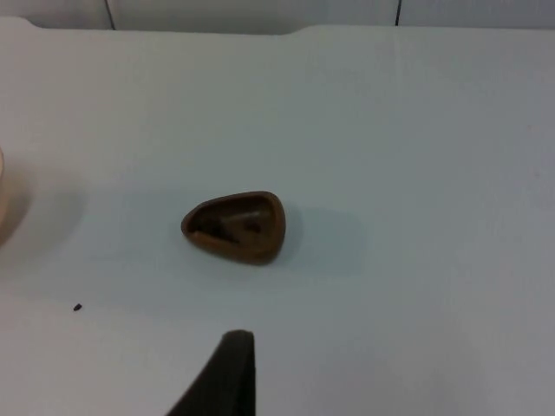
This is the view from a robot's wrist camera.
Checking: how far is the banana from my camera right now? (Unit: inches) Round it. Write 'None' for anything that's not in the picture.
None
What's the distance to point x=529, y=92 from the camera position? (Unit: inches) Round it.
25 inches.
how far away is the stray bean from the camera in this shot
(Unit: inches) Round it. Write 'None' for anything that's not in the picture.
18 inches.
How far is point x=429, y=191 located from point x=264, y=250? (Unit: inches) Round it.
7 inches.
